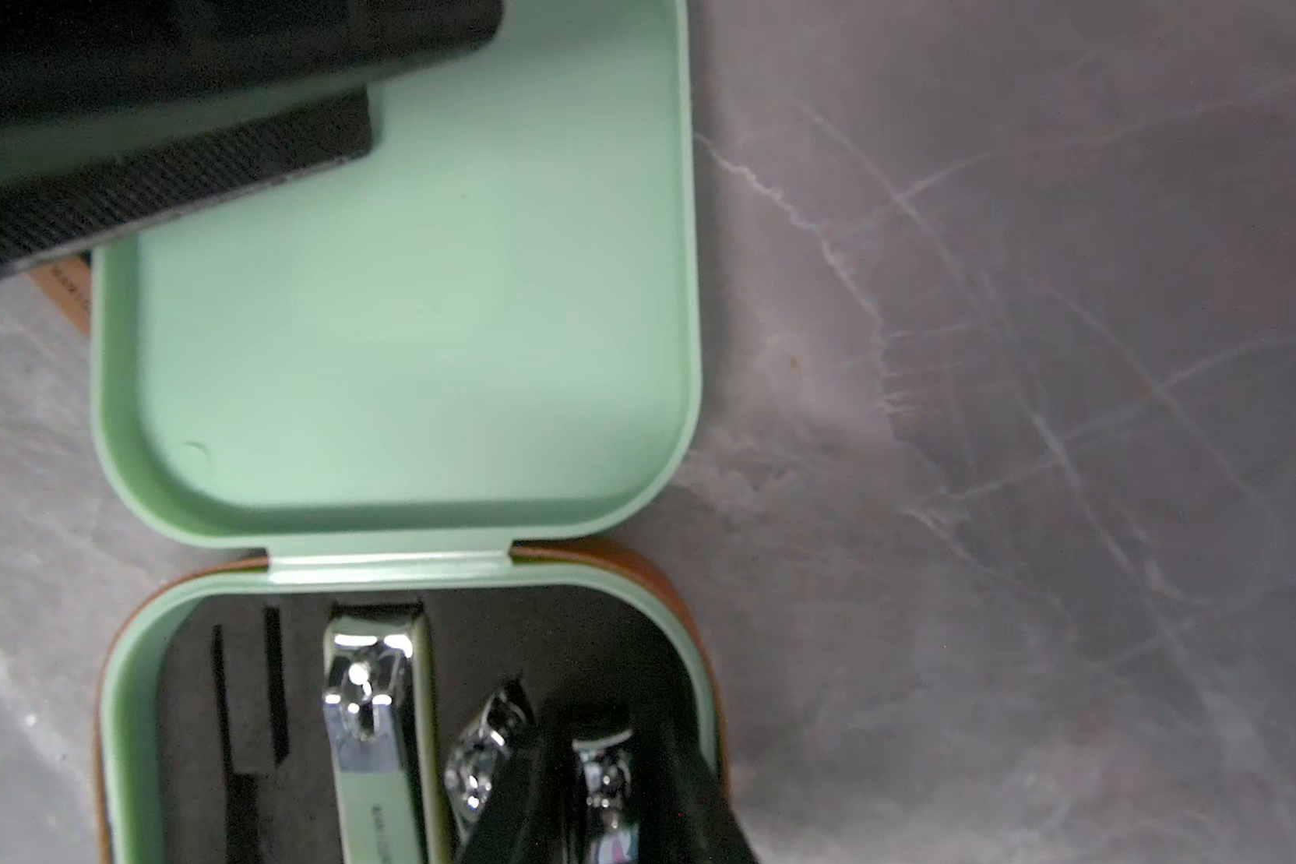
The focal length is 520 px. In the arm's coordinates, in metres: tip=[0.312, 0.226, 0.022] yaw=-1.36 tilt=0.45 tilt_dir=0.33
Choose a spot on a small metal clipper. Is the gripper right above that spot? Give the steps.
Small metal clipper: at (603, 777)
Spot straight below the gripper: (580, 759)
Offset right in the image ≈ 0.004 m
Offset up in the image ≈ 0.000 m
Image right, in the arm's axes = (cos(yaw), sin(yaw)) = (cos(-1.36), sin(-1.36)) = (0.209, -0.978)
Image up, in the arm's axes = (-sin(yaw), cos(yaw)) = (0.978, 0.209)
Move = offset right × image right + offset up × image up = 0.004 × (0.209, -0.978) + 0.000 × (0.978, 0.209) = (0.001, -0.004) m
New position = tip + move = (0.312, 0.226) + (0.001, -0.004) = (0.313, 0.222) m
Length of the move = √(0.001² + (-0.004)²) = 0.004 m
Lined up (within 0.02 m)? 0.004 < 0.02, so yes
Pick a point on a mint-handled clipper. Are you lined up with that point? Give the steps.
Mint-handled clipper: at (378, 768)
Spot straight below the gripper: (580, 759)
Offset right in the image ≈ -0.039 m
Offset up in the image ≈ -0.004 m
Image right, in the arm's axes = (cos(yaw), sin(yaw)) = (cos(-1.36), sin(-1.36)) = (0.209, -0.978)
Image up, in the arm's axes = (-sin(yaw), cos(yaw)) = (0.978, 0.209)
Move = offset right × image right + offset up × image up = -0.039 × (0.209, -0.978) + (-0.004) × (0.978, 0.209) = (-0.012, 0.037) m
New position = tip + move = (0.312, 0.226) + (-0.012, 0.037) = (0.300, 0.263) m
Length of the move = √((-0.012)² + 0.037²) = 0.039 m
Lined up (within 0.02 m)? 0.039 ≥ 0.02, so no
